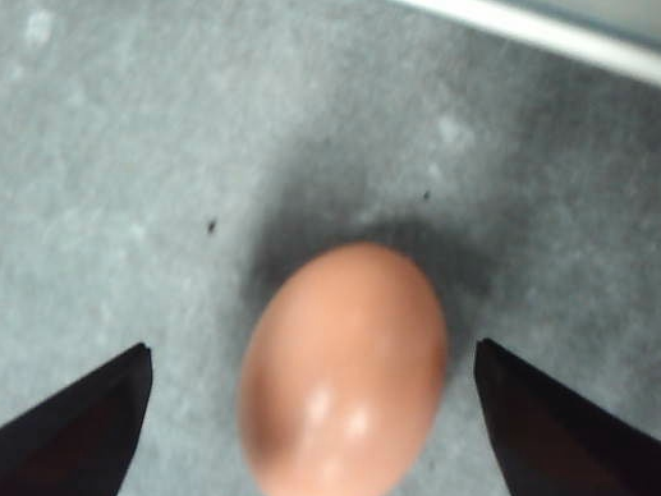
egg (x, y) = x=344, y=381
